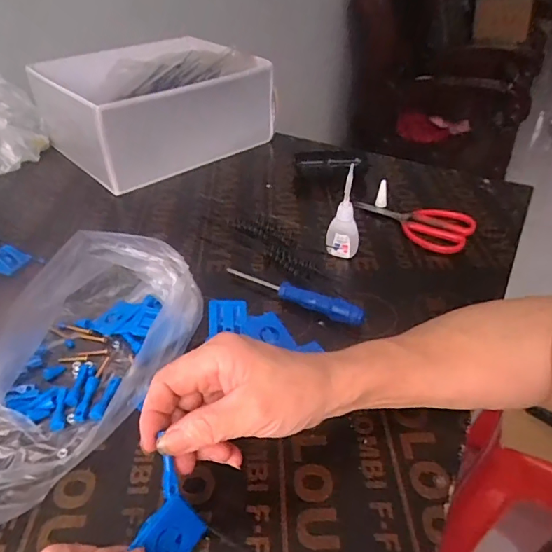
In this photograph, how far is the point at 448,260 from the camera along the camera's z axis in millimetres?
517

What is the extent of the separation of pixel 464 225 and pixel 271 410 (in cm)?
39.2

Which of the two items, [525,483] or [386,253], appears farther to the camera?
[525,483]

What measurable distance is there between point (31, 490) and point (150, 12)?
69.1 cm

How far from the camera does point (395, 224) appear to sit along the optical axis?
1.861 ft

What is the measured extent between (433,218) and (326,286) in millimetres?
186

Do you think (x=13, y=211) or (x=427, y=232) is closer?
(x=427, y=232)

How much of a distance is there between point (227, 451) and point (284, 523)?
0.06 metres

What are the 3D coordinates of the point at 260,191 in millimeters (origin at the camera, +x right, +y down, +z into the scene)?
(-21, -117, 637)

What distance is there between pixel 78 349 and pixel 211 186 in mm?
322

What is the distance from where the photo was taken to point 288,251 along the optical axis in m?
0.52

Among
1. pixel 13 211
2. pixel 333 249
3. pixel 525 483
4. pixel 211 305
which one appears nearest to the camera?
pixel 211 305

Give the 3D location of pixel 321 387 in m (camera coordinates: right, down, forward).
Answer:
(0.028, 0.069, 0.286)

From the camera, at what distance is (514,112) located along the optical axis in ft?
6.10

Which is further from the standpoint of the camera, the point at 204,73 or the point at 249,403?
the point at 204,73

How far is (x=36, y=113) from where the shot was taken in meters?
0.73

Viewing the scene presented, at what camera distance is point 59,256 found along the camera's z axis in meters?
0.39

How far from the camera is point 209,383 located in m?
0.29

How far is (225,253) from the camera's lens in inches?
20.93

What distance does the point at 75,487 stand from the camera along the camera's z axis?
319mm

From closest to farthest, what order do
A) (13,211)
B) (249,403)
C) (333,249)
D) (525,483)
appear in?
(249,403) < (333,249) < (13,211) < (525,483)

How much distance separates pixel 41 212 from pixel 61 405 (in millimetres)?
353

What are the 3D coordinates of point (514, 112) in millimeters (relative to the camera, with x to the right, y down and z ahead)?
(962, -660, 1859)
